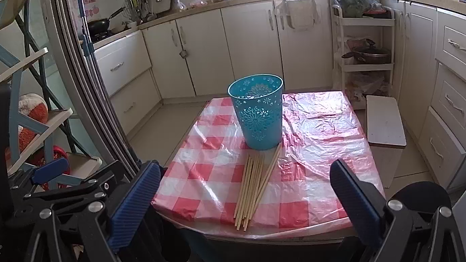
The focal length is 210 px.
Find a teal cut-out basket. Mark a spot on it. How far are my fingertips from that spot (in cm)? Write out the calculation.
Where the fingertips would meet: at (246, 161), depth ≈ 12.9 cm
Teal cut-out basket: at (258, 123), depth ≈ 46.5 cm
Forward = object depth − fingertip depth = 46.5 − 12.9 = 33.6 cm
Right of the fingertips ≈ 3.1 cm
Down from the fingertips ≈ 0.5 cm
Distance = √(forward² + right² + down²) = √(33.6² + 3.1² + 0.5²) = 33.7 cm
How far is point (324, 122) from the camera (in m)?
0.560
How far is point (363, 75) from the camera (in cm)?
119.7
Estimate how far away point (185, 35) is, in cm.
145.7
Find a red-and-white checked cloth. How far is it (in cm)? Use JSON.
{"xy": [197, 194], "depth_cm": 41.1}
